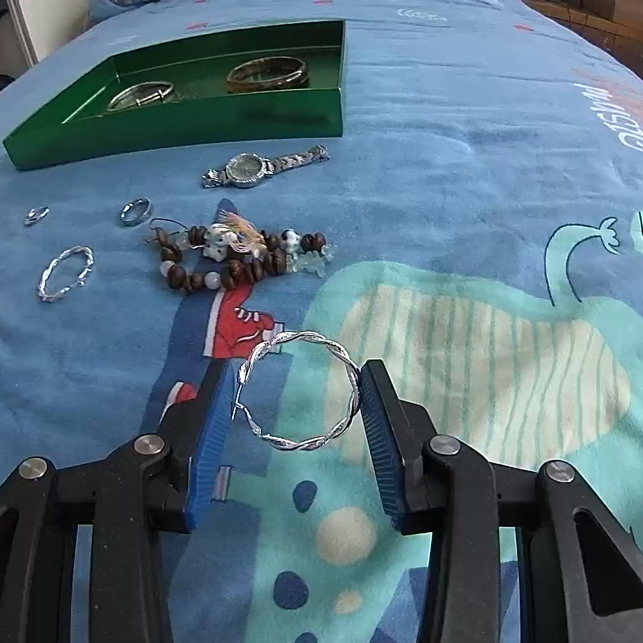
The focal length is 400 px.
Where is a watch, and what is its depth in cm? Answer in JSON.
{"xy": [246, 167], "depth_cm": 22.7}
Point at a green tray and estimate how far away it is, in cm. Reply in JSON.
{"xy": [74, 127], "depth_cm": 25.9}
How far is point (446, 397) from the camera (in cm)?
13.0
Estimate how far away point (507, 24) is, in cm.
50.8
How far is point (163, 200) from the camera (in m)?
0.224
